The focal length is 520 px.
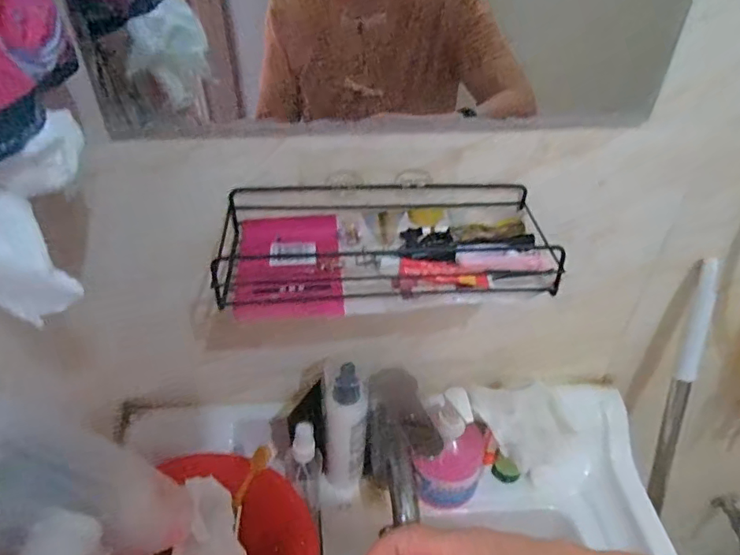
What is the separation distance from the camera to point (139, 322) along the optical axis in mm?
545

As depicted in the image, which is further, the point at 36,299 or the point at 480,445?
the point at 480,445

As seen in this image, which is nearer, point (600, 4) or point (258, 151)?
point (258, 151)

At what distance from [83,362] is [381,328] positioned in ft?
0.971

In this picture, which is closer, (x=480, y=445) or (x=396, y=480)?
(x=396, y=480)

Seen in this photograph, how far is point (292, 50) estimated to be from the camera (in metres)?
0.858

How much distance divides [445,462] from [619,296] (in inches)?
10.74

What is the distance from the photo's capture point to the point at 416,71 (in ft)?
2.746

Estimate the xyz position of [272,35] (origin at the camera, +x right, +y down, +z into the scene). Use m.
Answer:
(-0.157, -0.393, 0.854)

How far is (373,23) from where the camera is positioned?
2.686 feet

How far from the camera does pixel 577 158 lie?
0.448 metres

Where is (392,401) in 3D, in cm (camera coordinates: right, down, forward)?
(2.3, 12.6, 52.7)

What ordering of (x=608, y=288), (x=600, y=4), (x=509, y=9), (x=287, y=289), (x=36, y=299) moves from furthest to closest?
(x=509, y=9), (x=600, y=4), (x=608, y=288), (x=287, y=289), (x=36, y=299)

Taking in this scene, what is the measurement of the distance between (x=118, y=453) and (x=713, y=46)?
22.04 inches

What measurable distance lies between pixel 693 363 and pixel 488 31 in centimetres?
54.8

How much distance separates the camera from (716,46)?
1.335 ft

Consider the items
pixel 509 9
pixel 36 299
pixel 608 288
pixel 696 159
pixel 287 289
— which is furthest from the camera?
pixel 509 9

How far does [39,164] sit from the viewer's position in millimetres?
279

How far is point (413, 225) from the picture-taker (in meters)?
0.480

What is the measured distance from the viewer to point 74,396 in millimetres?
508

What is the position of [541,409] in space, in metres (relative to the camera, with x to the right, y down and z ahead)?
(0.188, 0.144, 0.562)

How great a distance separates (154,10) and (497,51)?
1.717ft

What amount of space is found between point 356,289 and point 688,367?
16.76 inches
